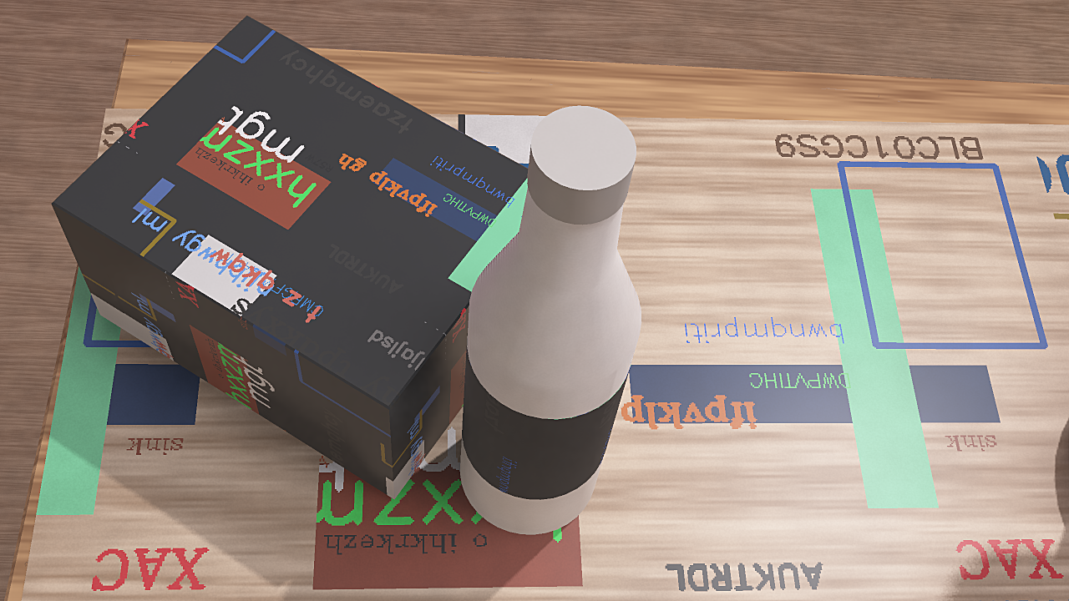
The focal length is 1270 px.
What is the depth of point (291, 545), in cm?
53.3
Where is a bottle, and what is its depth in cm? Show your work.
Position in the image: (552, 331)
Endpoints: (468, 314), (641, 325)
Size in pixels = sqrt((641 - 468)^2 + (325 - 314)^2) = 173 px
Real size: about 5.9 cm
Distance = focal length * real size / size in pixels = 1270 * 5.9 / 173 = 43.3 cm
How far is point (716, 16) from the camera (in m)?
1.80
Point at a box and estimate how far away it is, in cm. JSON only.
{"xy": [300, 246], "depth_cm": 50.2}
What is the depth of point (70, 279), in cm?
151.1
